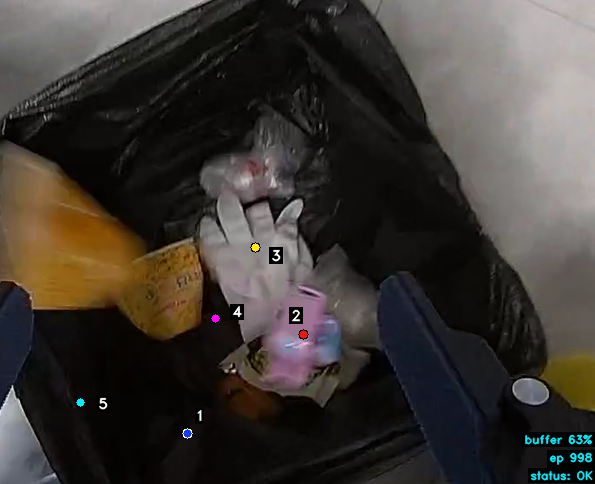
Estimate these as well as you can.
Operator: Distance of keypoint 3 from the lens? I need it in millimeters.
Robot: 463 mm
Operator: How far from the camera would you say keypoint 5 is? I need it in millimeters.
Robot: 330 mm
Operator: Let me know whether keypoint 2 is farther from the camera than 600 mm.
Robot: no
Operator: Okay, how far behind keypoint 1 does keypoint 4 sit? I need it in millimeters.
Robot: 99 mm
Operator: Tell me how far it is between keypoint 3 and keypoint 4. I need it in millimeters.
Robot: 75 mm
